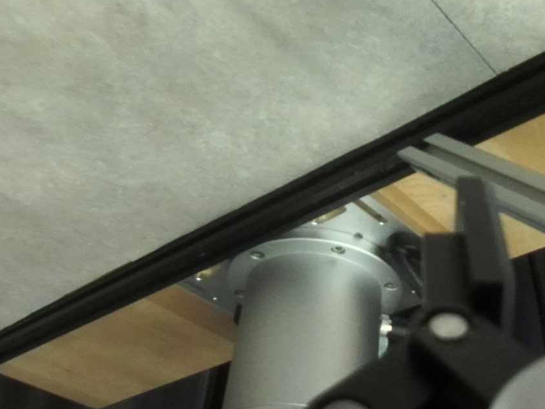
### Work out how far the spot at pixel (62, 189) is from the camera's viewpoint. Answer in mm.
I'd estimate 456 mm.

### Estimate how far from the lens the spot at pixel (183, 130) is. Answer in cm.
The camera is 39.5 cm from the spot at pixel (183, 130).

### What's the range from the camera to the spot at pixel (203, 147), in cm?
Around 40.4 cm.

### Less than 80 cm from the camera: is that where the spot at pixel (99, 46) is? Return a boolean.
True

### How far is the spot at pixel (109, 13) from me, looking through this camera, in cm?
The spot at pixel (109, 13) sits about 34.0 cm away.

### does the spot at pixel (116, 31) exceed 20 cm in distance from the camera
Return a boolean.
True

